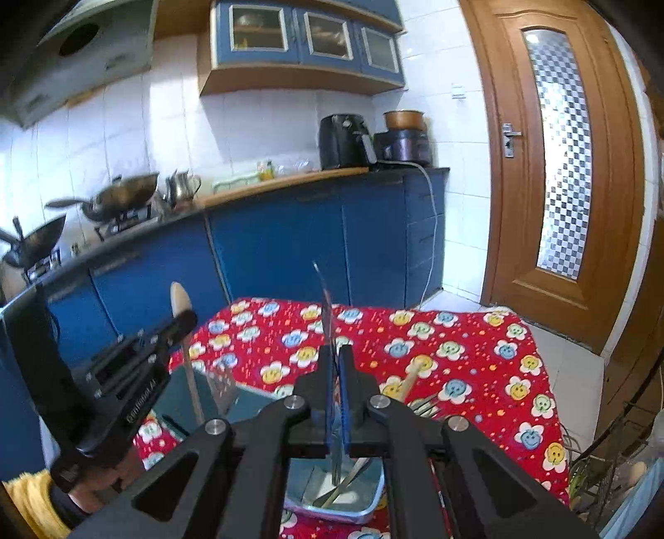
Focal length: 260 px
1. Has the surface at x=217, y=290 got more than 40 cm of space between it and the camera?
yes
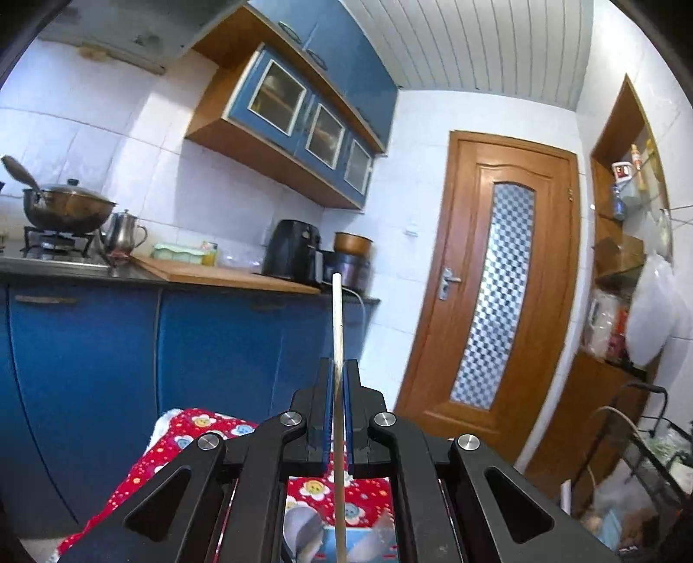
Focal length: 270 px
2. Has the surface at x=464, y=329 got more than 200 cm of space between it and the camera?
no
